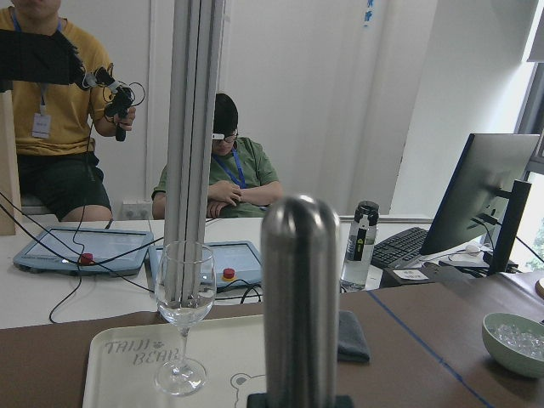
real distance the surface at (392, 234) to the surface at (505, 25): 5.6 feet
depth at the surface at (190, 348): 2.0 feet
depth to the surface at (505, 25): 7.6 feet
depth reading for the surface at (70, 263): 3.2 feet
the surface at (392, 234) z distance from camera: 4.9 feet
depth difference (the surface at (503, 37) farther than the surface at (484, 232)): 3.8 feet
the surface at (339, 43) camera depth: 8.9 feet
